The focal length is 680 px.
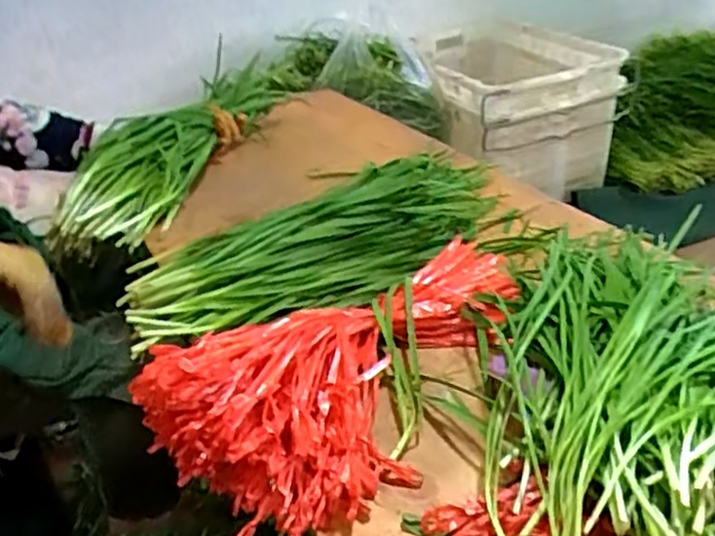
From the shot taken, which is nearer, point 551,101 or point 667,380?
point 667,380

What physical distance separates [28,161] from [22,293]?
1.300 ft

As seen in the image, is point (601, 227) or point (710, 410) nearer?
point (710, 410)

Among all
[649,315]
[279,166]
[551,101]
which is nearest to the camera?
[649,315]

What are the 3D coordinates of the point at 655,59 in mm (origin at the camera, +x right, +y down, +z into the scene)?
(1099, -768, 2526)

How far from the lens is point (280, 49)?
1928 mm

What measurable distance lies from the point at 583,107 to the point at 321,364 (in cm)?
153.9

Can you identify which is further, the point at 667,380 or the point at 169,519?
the point at 169,519

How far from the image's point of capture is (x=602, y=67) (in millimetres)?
1846

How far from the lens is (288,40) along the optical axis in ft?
6.285

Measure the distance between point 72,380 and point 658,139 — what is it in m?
1.888

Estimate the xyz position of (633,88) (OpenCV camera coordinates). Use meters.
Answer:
(0.823, -0.536, 2.039)

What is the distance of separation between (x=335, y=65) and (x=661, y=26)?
4.435 feet

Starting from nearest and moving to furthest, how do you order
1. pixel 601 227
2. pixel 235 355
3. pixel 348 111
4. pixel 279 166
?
pixel 235 355 → pixel 601 227 → pixel 279 166 → pixel 348 111

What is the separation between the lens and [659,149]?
7.024ft

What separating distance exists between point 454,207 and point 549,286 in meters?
0.242

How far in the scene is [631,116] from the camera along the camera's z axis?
2106 mm

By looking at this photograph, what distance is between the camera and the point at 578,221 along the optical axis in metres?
0.790

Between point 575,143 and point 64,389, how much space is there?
1540mm

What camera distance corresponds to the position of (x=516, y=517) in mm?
429

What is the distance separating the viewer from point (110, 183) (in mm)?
909

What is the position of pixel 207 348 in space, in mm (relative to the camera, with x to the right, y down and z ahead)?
(-117, 63, 533)

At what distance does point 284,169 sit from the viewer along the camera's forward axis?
1006mm
